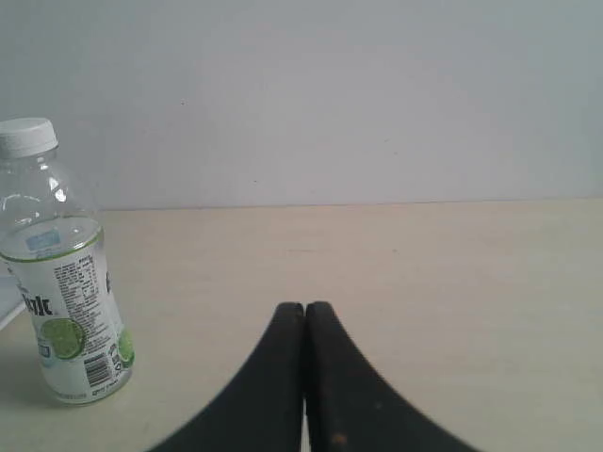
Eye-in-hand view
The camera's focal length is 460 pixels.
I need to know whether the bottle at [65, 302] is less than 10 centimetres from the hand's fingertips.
No
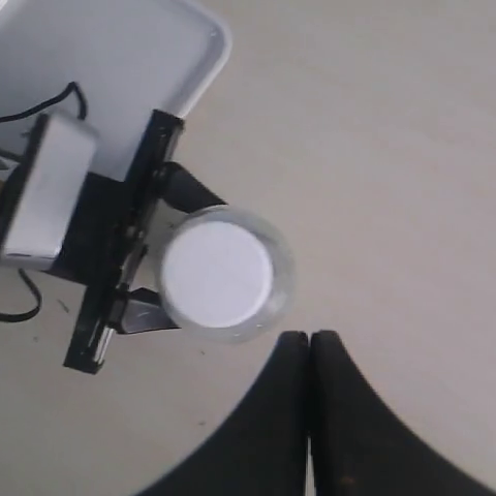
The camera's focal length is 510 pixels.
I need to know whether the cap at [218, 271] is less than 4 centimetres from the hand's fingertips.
No
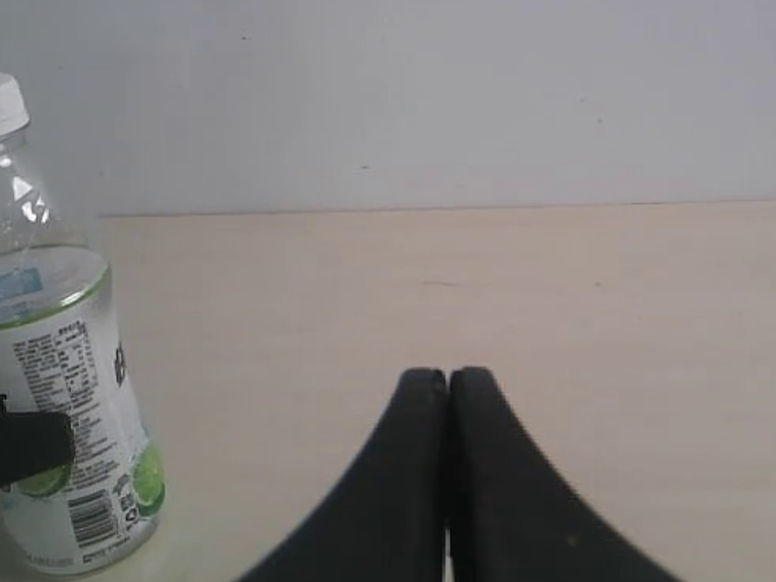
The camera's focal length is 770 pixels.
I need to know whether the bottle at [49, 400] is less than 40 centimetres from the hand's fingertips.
Yes
